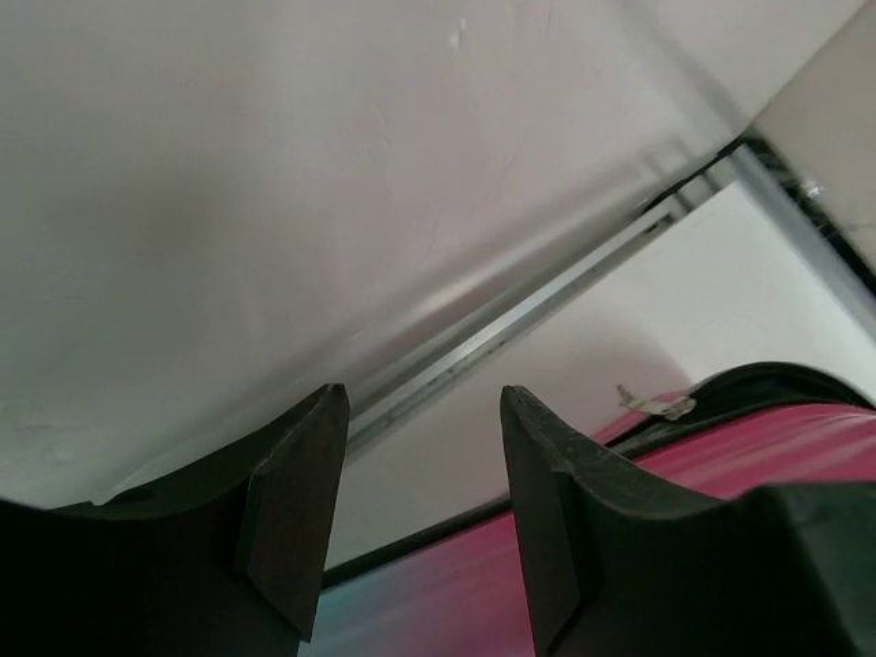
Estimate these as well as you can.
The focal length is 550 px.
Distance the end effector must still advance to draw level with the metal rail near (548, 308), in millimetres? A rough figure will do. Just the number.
180
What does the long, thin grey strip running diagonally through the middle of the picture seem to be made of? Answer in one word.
Metal
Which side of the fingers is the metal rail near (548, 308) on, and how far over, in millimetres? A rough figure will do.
83 right
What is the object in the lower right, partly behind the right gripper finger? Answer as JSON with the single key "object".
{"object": "zippered bag or case"}
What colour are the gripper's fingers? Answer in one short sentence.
The gripper's fingers are black.
